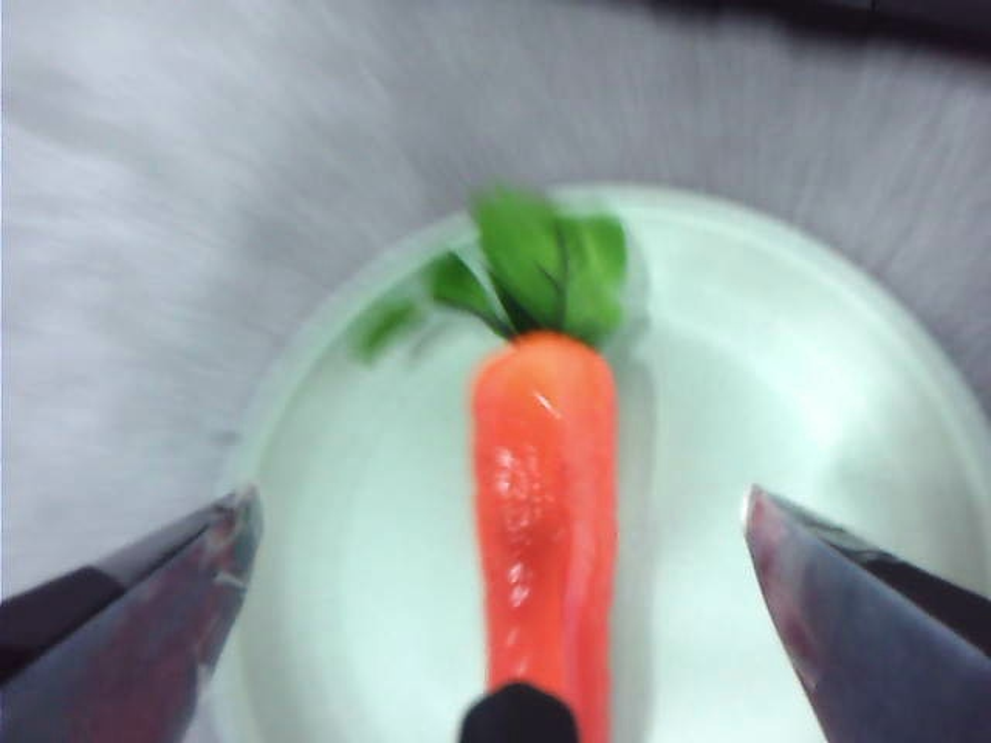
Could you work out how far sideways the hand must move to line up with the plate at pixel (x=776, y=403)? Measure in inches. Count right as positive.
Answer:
2.9
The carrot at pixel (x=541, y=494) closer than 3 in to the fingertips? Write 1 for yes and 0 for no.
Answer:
1
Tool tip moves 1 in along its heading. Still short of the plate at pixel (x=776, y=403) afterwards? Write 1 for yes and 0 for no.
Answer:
1
